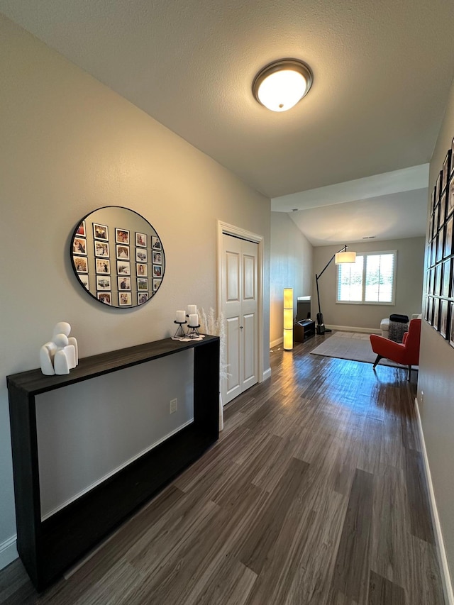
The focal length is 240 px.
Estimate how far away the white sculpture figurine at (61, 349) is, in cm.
124.9
